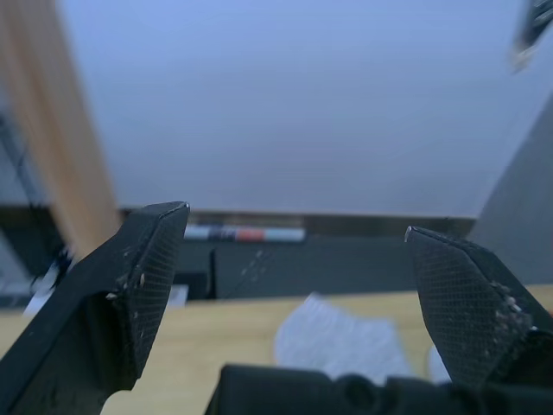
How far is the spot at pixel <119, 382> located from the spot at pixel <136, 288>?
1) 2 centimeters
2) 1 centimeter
1
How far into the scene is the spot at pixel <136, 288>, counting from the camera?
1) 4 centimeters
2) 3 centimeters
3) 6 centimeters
3
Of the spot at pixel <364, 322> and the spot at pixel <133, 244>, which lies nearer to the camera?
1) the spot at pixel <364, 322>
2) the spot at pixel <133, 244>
2
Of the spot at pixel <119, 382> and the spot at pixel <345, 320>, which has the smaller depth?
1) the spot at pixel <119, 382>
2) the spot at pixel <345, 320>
1
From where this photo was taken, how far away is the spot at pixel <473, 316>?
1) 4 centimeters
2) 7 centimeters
2
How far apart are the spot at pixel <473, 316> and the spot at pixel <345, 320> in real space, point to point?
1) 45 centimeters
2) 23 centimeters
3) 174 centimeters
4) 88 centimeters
2
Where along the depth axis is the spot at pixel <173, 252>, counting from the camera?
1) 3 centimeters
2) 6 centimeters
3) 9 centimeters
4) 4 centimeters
3
